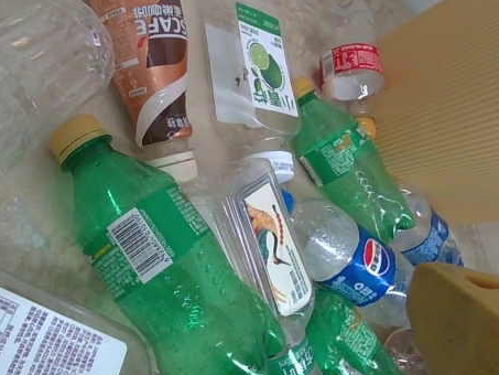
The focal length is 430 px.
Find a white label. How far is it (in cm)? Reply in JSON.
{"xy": [292, 288], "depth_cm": 24.9}
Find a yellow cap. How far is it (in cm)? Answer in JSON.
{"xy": [82, 128], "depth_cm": 23.3}
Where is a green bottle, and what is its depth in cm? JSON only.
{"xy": [214, 334], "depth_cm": 19.5}
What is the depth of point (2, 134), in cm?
17.8
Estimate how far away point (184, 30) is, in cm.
27.2
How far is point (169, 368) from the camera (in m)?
0.20
